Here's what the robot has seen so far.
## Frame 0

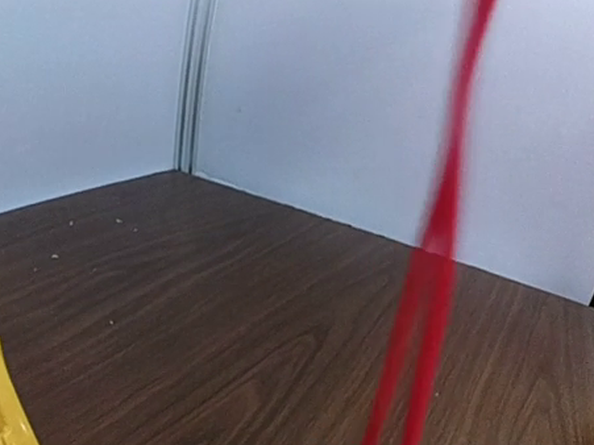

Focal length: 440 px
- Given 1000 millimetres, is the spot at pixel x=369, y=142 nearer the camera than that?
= yes
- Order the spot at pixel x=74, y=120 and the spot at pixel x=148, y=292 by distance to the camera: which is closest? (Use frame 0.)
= spot at pixel x=148, y=292
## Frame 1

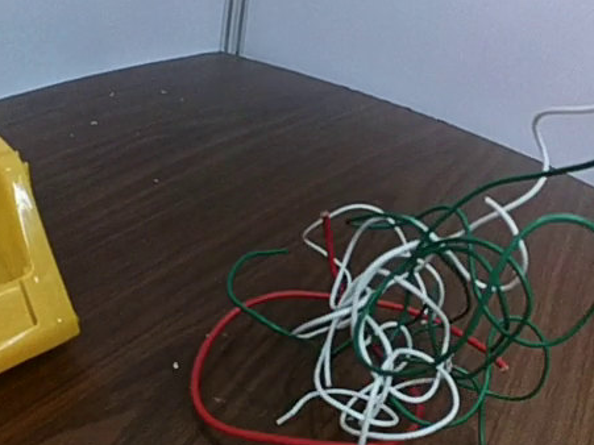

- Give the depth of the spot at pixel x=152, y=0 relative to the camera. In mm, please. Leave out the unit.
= 570
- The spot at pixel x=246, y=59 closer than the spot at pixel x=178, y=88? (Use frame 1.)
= no
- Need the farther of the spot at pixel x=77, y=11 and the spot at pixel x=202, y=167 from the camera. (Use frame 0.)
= spot at pixel x=202, y=167
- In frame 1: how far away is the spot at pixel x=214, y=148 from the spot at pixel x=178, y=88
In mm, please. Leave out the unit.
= 175
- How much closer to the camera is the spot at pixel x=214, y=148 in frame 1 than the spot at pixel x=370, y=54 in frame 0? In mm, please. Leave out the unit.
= 223
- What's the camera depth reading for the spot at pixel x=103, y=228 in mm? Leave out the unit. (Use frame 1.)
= 249
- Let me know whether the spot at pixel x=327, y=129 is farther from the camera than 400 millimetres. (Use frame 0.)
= yes
